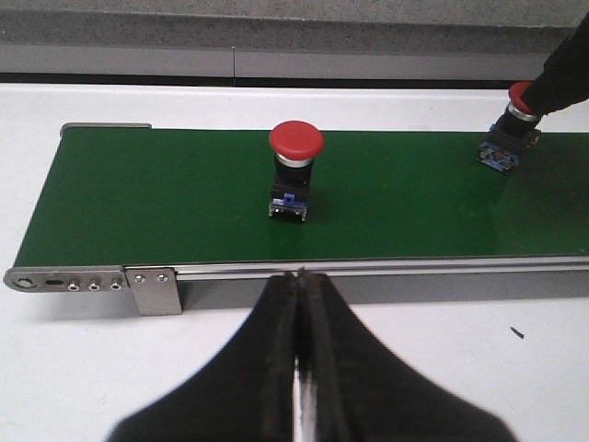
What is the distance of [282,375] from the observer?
2.97 inches

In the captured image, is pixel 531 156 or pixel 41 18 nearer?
pixel 531 156

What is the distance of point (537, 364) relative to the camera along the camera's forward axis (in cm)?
36.8

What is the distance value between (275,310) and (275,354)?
1.8 centimetres

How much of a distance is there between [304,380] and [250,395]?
0.133 ft

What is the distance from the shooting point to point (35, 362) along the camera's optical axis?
339mm

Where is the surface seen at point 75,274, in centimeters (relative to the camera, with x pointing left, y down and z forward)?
(15.1, 5.1, 31.3)

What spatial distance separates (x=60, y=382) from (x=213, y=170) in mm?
195

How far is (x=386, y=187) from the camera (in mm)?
390

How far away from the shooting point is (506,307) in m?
0.402

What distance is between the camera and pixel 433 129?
0.553 meters

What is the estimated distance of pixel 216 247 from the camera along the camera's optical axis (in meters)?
0.336

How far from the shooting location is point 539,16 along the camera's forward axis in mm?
564

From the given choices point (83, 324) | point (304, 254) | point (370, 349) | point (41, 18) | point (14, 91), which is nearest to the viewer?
point (370, 349)

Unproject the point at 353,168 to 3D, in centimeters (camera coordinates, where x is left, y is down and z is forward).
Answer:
(-5.2, -2.9, 40.3)

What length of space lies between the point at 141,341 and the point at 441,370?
237mm

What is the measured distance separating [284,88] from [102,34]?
8.69 inches

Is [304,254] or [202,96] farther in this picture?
[202,96]

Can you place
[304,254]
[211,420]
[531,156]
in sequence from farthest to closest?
[531,156]
[304,254]
[211,420]

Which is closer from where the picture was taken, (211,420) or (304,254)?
(211,420)

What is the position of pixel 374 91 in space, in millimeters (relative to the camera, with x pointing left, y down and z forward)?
(-104, -143, 596)

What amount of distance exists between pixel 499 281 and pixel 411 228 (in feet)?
0.408

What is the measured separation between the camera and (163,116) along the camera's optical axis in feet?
1.748
